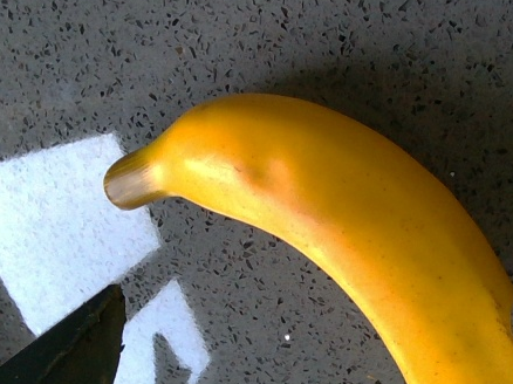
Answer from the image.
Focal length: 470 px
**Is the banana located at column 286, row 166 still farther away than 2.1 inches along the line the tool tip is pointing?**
no

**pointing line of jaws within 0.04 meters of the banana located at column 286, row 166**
yes

